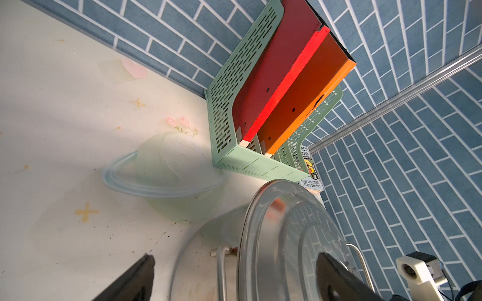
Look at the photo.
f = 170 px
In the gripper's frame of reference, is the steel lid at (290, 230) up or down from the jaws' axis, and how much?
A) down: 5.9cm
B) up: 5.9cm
A

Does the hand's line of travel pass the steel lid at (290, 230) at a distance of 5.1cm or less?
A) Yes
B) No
B

